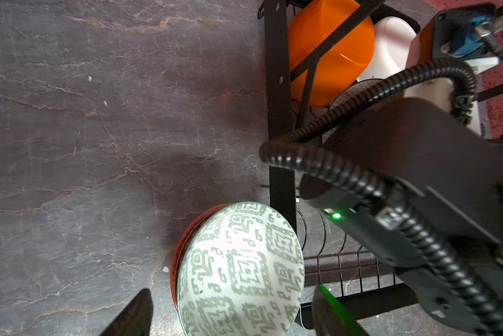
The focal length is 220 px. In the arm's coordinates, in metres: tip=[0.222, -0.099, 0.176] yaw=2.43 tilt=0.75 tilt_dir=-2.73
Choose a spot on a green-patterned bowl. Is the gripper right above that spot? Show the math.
Green-patterned bowl: pixel (240, 274)
Where the gripper would land: (187, 258)
Gap right in the image ≈ 0.059 m
Gap up in the image ≈ -0.022 m
Image right, in the arm's axes = (cos(yaw), sin(yaw)) = (cos(2.43), sin(2.43)) = (-0.757, 0.653)
Image up, in the arm's axes = (-sin(yaw), cos(yaw)) = (-0.653, -0.757)
Move = gap right · image right + gap up · image up = 0.059 · (-0.757, 0.653) + (-0.022) · (-0.653, -0.757) = (-0.030, 0.055) m
Target = tip + move = (0.222, -0.099) + (-0.030, 0.055) = (0.192, -0.044) m
Length of the move = √((-0.030)² + 0.055²) = 0.063 m
Lined up (within 0.02 m)? 0.063 ≥ 0.02, so no
